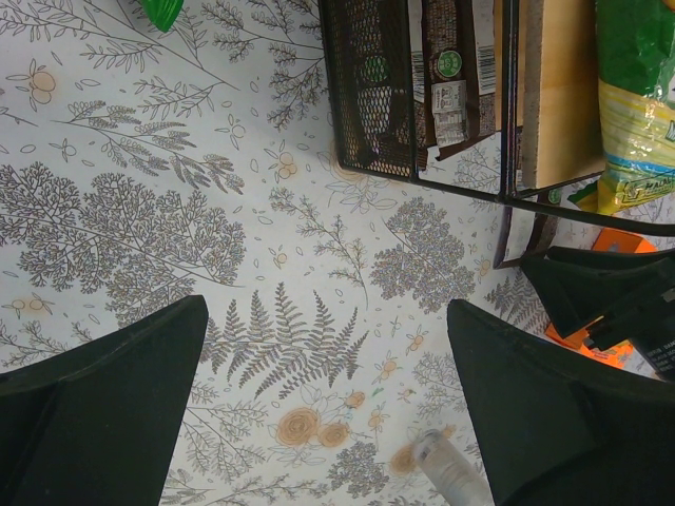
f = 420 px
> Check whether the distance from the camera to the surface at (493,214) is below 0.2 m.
No
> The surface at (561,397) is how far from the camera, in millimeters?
76 mm
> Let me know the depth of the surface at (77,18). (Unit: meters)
0.216 m
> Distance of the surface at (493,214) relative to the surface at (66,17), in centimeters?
34.0 cm
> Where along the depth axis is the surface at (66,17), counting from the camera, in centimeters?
21.5 cm
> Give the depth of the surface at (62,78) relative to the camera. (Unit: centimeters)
22.2 cm
